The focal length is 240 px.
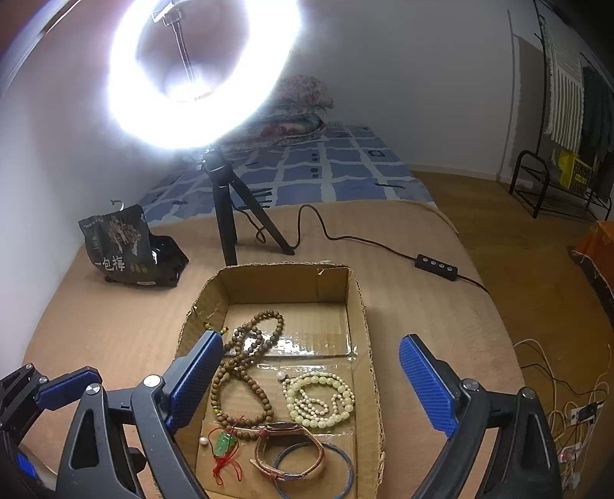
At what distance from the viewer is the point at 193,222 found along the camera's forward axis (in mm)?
495

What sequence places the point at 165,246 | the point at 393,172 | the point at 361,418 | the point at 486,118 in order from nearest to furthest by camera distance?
the point at 361,418 < the point at 165,246 < the point at 393,172 < the point at 486,118

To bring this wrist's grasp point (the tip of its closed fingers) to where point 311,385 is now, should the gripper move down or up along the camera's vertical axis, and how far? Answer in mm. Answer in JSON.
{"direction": "down", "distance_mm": 85}

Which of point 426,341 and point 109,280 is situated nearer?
point 426,341

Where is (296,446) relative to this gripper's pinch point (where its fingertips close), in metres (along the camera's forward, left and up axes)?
(0.040, 0.012, -0.127)

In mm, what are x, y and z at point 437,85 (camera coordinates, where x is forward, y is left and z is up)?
(1002, -822, 1156)

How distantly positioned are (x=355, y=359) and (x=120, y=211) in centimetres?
38.0

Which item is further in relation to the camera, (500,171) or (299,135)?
(500,171)

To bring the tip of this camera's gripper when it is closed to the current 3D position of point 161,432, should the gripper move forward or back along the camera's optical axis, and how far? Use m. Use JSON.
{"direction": "back", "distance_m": 0.085}

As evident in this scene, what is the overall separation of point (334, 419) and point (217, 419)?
0.376 feet

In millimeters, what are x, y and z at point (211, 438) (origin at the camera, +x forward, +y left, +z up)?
(174, 97, -171)

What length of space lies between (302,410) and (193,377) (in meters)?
0.16

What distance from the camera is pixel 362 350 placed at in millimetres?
199

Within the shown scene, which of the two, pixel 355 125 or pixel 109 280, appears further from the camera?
pixel 355 125

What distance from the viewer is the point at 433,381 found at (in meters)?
0.07

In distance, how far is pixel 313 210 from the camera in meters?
0.47

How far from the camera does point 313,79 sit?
0.76 m

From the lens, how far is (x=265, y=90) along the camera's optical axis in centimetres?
17.7

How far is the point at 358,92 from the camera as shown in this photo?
111.7 centimetres

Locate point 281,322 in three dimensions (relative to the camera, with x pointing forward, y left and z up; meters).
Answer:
(0.270, 0.033, -0.066)

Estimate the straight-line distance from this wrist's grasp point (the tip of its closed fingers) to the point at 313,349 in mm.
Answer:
131

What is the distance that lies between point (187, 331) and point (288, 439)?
14.6cm

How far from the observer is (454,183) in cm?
131.2

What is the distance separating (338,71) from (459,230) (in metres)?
1.11

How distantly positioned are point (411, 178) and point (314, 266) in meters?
0.51

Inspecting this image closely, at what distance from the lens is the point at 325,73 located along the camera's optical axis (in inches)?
40.98

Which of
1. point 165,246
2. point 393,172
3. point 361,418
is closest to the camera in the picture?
point 361,418
